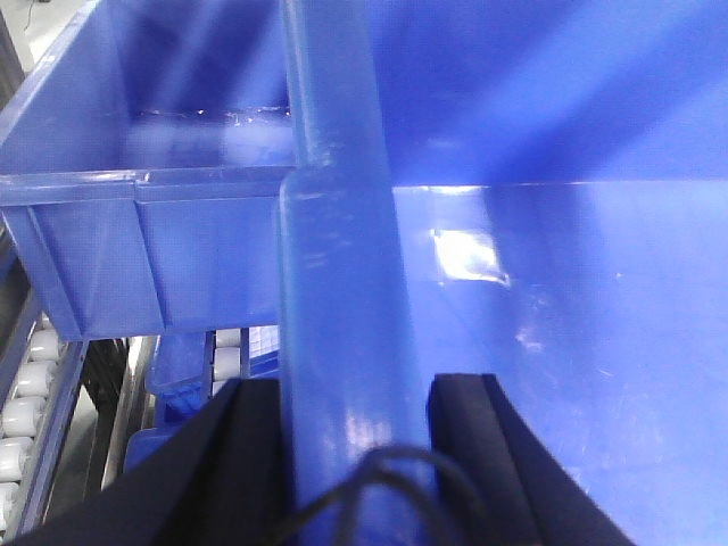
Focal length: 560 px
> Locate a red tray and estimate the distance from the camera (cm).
I can't answer that: there isn't a red tray in the photo.
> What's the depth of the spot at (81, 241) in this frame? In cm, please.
40.2 cm
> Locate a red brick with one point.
I don't see a red brick.
